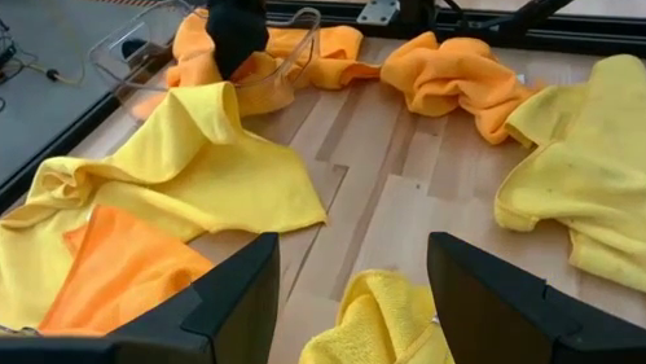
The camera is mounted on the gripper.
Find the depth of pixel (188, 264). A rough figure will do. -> Around 38 cm.
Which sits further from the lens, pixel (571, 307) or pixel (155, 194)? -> Pixel (155, 194), it's more distant.
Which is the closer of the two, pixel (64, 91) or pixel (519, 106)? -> Pixel (519, 106) is closer.
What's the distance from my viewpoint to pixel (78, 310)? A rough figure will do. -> Roughly 36 cm from the viewpoint.
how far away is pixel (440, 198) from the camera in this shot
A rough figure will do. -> Somewhere near 42 cm.
